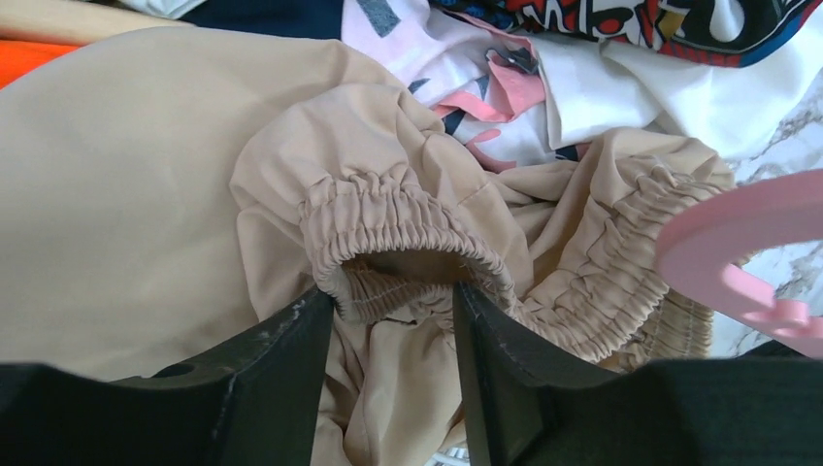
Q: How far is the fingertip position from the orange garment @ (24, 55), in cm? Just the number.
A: 16.6
